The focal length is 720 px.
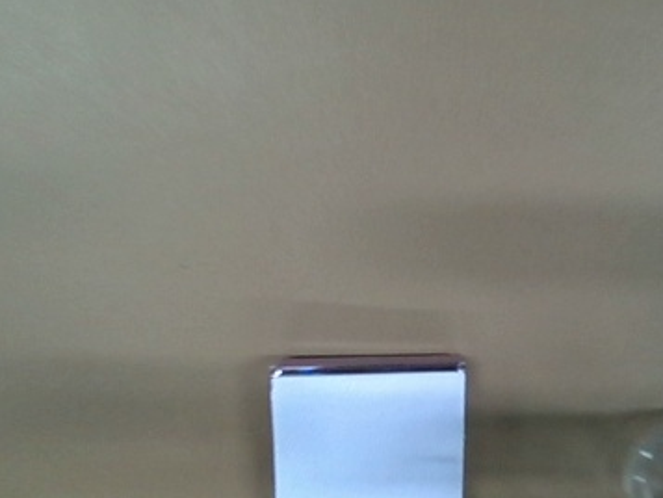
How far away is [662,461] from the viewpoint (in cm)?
28.5

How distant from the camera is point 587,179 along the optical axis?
0.268 meters

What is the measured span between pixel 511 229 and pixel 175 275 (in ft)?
0.428

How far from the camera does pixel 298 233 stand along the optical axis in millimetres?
278

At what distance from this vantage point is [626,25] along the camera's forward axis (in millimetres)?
257

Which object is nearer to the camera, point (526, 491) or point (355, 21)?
point (355, 21)

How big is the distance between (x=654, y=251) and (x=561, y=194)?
44mm

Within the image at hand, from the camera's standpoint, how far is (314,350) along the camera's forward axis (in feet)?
0.938

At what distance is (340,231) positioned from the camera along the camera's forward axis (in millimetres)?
276

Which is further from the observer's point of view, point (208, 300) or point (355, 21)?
point (208, 300)

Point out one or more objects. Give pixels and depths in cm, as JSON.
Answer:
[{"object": "phone", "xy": [370, 463], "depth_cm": 28.0}]

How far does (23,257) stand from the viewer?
28.4cm

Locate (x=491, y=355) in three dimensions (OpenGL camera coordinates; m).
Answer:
(0.064, -0.043, -0.282)

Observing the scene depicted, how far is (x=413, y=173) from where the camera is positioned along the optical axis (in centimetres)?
27.1

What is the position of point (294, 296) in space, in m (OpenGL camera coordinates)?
(-0.014, -0.018, -0.282)

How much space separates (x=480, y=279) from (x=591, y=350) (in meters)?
0.055

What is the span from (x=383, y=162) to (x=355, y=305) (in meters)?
0.056
